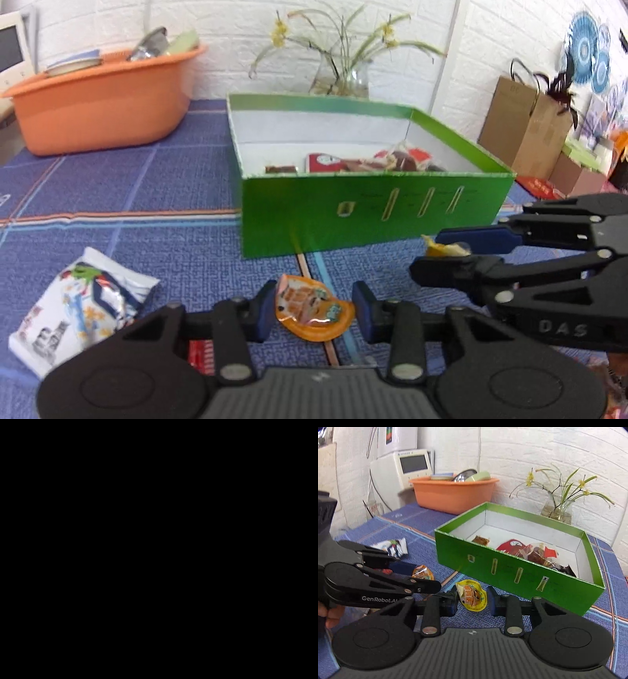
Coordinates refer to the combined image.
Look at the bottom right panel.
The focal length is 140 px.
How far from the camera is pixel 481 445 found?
0.510 metres

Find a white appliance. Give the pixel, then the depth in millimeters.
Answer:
(411, 466), 588 millimeters

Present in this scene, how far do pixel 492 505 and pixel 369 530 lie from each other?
397 millimetres

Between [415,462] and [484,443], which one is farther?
[415,462]

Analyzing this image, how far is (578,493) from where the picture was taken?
337 mm

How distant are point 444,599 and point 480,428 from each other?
2.268 ft

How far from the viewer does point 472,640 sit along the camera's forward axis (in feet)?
0.164

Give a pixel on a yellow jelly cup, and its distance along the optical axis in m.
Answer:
(473,595), 0.128 m

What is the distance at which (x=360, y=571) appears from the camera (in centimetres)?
10.8

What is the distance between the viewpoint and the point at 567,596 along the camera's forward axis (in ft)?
0.537

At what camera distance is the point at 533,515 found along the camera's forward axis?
330 mm

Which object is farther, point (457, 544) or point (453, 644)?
point (457, 544)

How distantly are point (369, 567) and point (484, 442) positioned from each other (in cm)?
63.4

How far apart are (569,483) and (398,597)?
0.585m

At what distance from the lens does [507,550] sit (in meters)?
0.290

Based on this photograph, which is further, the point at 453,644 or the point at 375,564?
the point at 375,564

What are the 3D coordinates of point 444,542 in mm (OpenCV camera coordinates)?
(-47, -16, 230)

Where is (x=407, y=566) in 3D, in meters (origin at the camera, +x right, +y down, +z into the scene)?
(-0.095, 0.020, 0.193)

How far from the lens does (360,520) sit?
828mm
